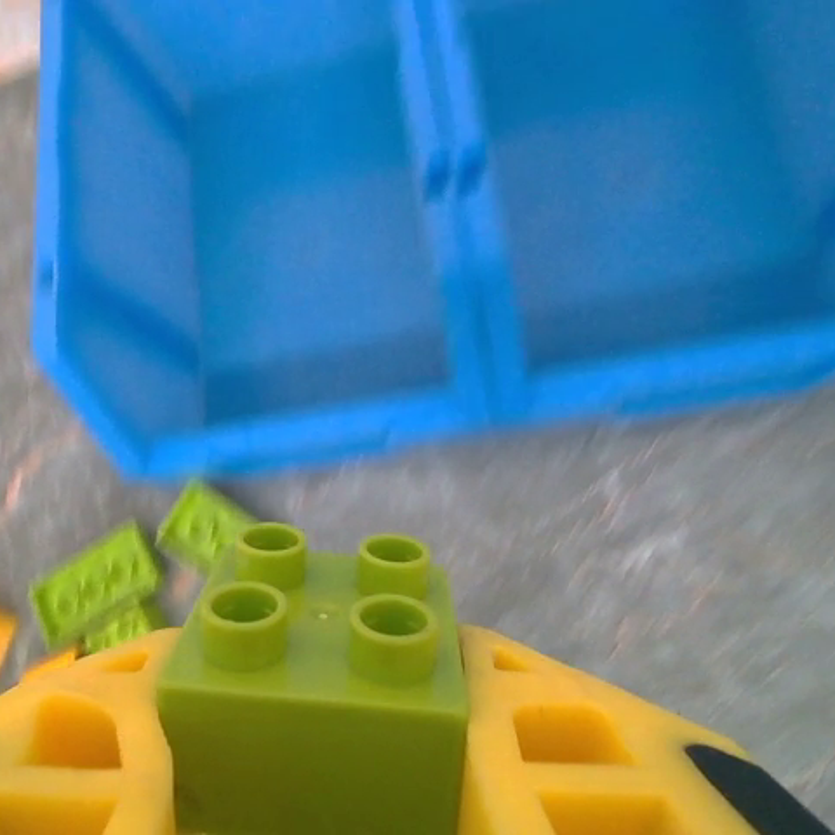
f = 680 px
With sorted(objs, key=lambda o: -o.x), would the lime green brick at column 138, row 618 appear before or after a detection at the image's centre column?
after

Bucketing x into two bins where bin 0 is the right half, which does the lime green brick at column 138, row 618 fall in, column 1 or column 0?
column 1

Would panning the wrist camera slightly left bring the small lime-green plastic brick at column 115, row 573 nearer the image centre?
yes

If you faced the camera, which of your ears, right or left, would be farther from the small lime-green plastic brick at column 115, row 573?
left

